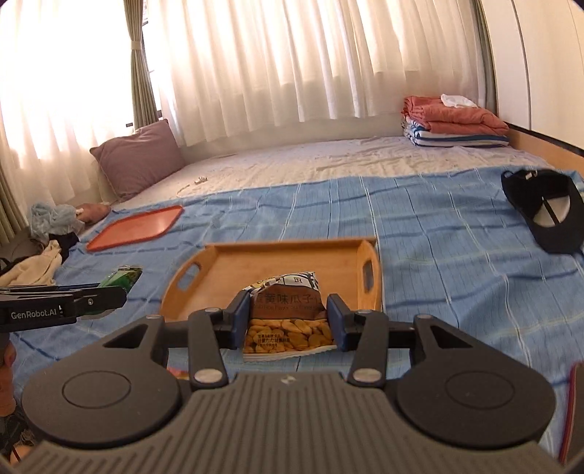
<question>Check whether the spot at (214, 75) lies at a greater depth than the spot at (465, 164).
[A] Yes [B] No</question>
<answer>[A]</answer>
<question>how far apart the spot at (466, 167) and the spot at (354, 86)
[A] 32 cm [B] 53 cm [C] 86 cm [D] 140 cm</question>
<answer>[C]</answer>
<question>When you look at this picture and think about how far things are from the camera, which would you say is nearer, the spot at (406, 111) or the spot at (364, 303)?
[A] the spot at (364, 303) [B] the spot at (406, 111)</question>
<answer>[A]</answer>
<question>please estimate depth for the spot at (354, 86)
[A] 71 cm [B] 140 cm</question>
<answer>[B]</answer>
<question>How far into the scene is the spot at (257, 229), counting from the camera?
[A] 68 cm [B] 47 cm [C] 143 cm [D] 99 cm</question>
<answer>[A]</answer>
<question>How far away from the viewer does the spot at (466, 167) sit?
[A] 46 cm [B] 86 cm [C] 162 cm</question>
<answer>[B]</answer>
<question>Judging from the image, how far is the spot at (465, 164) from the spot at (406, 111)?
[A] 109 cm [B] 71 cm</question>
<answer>[B]</answer>
